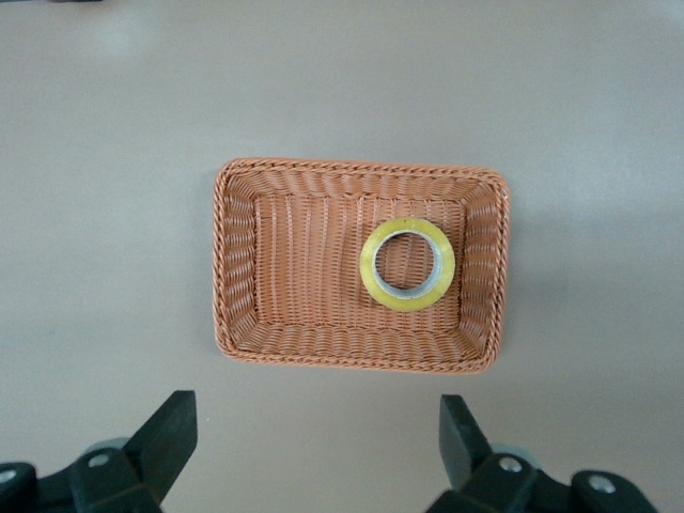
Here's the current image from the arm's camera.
Prompt: Checking: how far is the brown woven wicker basket at pixel column 241, row 267 from my camera right now?
Response: ~52.4 centimeters

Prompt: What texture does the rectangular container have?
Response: A woven texture with a braided rim

Prompt: Please verify whether the lens is less than 70 centimeters from point column 562, row 389.
Response: yes

Prompt: How far does the camera sit from point column 230, row 425?
Response: ~57.5 centimeters

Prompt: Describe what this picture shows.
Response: A roll of yellowish tape lies in a brown rectangular wicker basket on a plain grey surface, with two black gripper fingers at the bottom of the view.

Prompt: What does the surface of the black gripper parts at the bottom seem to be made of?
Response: Black plastic or metal

Prompt: How far away from the viewer does point column 666, row 79 sit?
Response: ~51.2 centimeters

